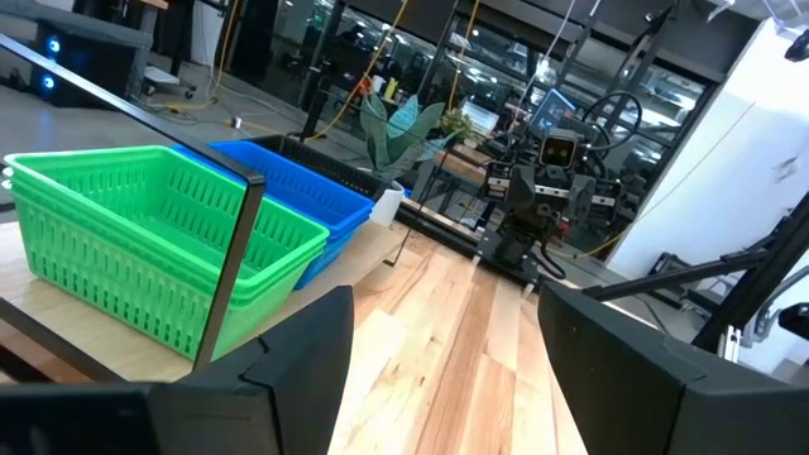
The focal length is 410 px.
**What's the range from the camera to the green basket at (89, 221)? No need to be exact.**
Roughly 21cm

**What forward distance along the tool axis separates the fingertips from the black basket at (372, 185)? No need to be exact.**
Roughly 44cm

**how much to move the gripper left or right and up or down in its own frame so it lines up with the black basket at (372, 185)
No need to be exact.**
Left: 6cm; down: 7cm

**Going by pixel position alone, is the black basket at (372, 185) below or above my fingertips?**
Above

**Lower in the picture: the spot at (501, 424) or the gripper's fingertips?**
The spot at (501, 424)

